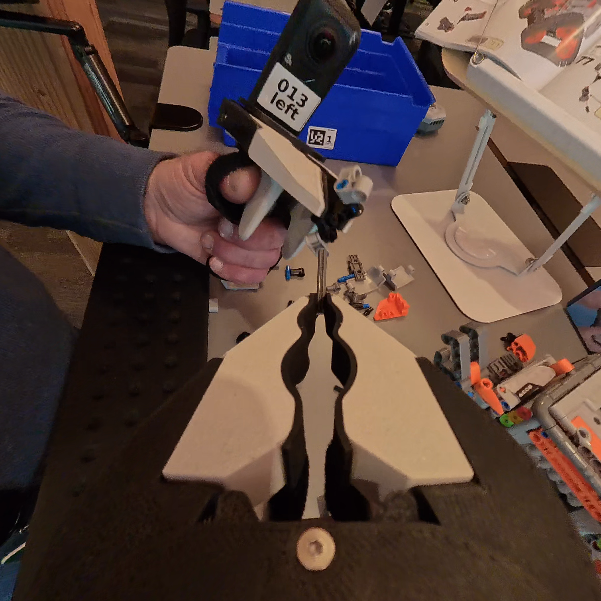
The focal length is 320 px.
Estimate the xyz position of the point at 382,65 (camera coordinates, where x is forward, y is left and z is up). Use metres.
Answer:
(0.581, -0.142, 0.398)

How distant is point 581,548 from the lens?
4.7 cm

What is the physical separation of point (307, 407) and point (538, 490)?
0.759 ft

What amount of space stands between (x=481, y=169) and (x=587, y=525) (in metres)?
0.548

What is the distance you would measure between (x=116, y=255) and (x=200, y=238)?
105mm

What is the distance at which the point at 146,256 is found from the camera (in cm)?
32.7

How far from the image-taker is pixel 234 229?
0.235m

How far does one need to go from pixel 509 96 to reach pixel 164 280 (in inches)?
14.20

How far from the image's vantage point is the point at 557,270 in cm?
43.3

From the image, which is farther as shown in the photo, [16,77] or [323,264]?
[16,77]

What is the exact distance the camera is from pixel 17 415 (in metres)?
0.202

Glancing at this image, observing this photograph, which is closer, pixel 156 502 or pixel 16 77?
pixel 156 502

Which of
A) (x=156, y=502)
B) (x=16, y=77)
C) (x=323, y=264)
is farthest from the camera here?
(x=16, y=77)

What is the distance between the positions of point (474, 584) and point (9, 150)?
1.266 feet

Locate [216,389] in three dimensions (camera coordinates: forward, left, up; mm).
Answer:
(83, 22, -24)

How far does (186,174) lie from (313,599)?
0.253m

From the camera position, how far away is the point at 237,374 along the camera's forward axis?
0.088 meters

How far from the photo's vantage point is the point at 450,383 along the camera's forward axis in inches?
3.24

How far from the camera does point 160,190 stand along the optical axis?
261mm

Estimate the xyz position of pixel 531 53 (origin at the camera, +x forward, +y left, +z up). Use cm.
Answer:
(29.2, -20.5, 21.5)

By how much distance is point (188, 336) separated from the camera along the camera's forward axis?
0.921 feet

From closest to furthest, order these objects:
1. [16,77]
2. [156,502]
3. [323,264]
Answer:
[156,502]
[323,264]
[16,77]
